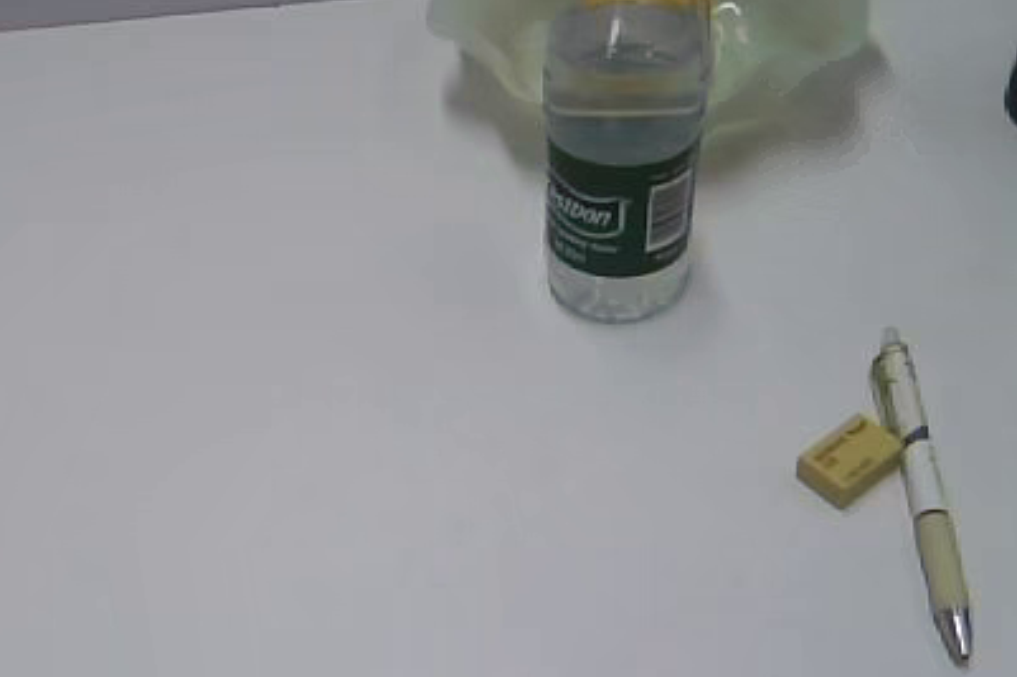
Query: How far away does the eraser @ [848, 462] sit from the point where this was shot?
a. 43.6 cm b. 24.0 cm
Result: a
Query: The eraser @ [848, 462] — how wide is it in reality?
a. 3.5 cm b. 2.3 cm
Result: b
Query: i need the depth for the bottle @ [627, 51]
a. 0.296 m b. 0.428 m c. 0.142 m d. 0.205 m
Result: b
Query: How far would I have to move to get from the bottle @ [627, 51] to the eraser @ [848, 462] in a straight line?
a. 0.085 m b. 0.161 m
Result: b
